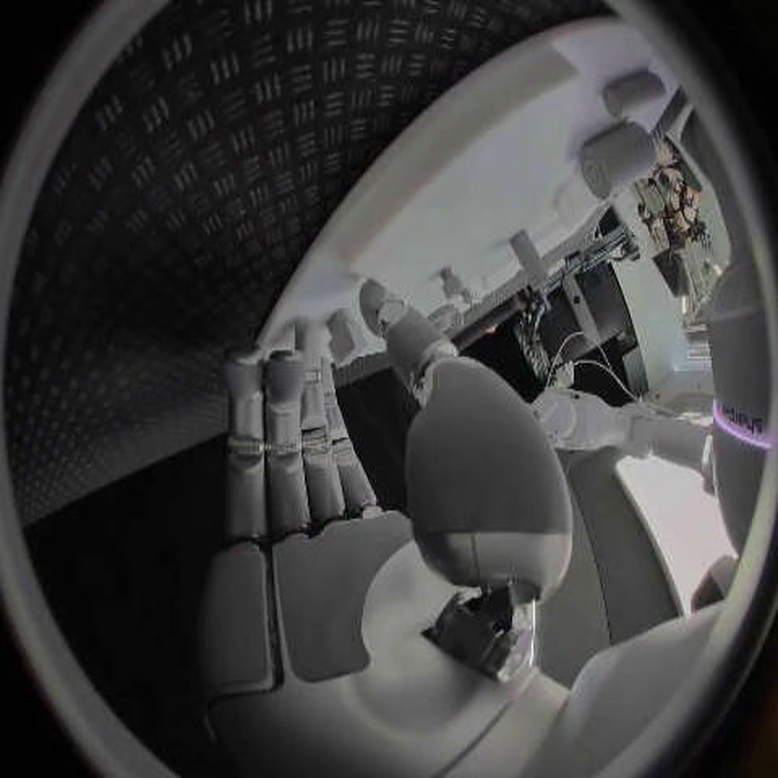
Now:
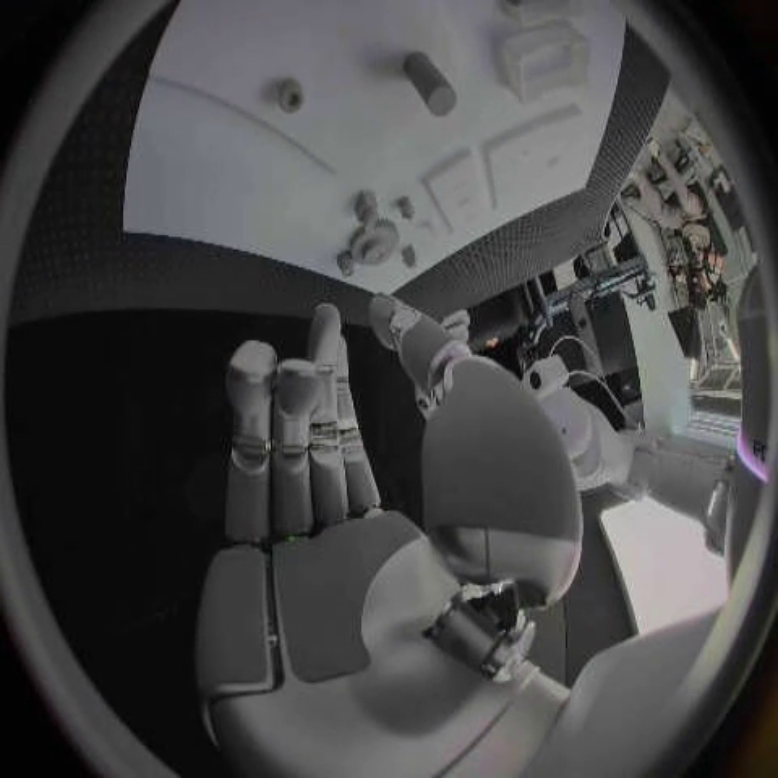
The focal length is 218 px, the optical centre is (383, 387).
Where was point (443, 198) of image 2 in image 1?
[491, 281]
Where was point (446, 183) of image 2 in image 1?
[497, 274]
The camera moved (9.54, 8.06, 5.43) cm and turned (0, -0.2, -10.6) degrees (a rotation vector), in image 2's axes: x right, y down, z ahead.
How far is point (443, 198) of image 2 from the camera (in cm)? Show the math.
Same point in image 1: (491, 281)
Lens distortion: too large to triangulate
Depth ≈ 19.7 cm
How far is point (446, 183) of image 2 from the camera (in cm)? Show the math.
Same point in image 1: (497, 274)
Lens distortion: too large to triangulate
Depth ≈ 17.8 cm
